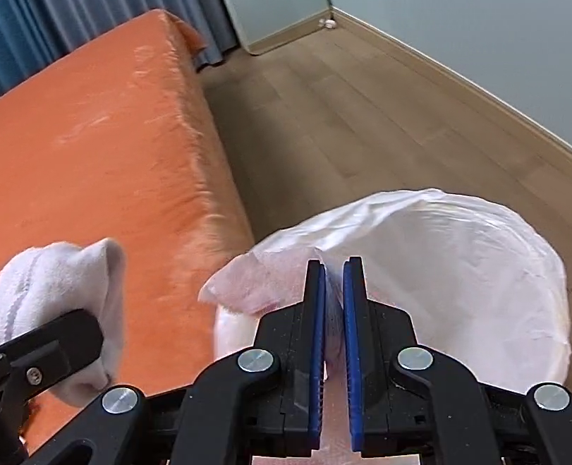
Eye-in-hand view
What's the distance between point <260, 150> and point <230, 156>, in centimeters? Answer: ~11 centimeters
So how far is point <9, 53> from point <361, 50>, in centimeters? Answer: ~172 centimeters
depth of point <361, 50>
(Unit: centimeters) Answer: ~173 centimeters
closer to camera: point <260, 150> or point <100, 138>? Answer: point <100, 138>
